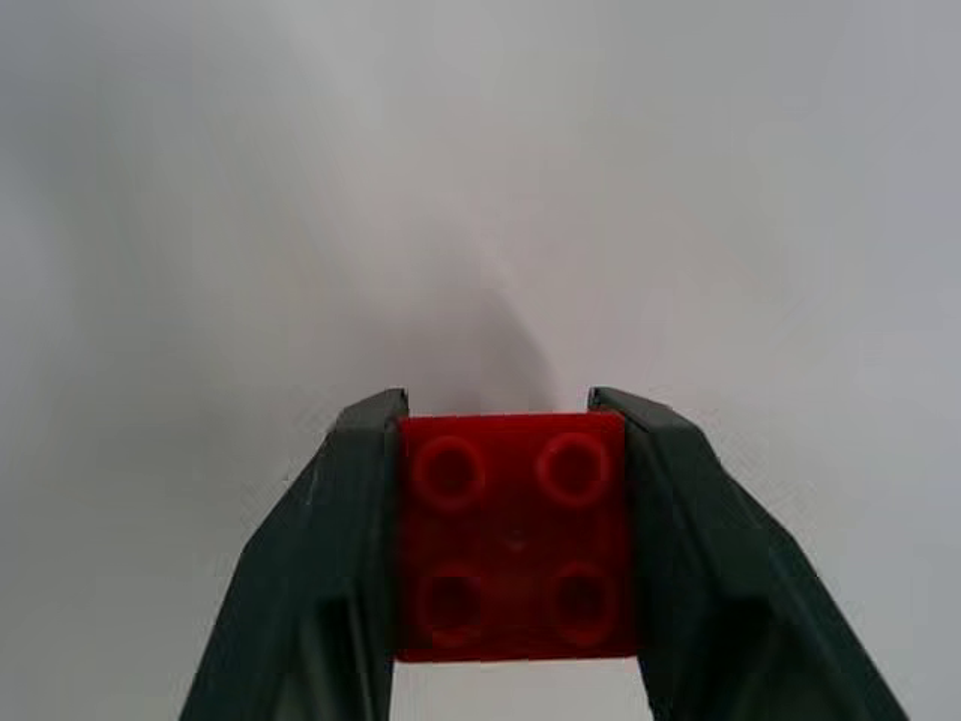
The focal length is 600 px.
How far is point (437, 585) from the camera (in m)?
0.073
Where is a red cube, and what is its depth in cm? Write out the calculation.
Pixel: (511, 536)
Edge pixels: (512, 415), (517, 660)
Apparent size = √((517 − 512)² + (660 − 415)²) = 245 px
Actual size ≈ 3.0 cm
Depth = focal length × actual size ÷ apparent size = 600 × 3.0 ÷ 245 = 7.3 cm
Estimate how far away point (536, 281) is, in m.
0.129
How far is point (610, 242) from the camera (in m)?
0.130
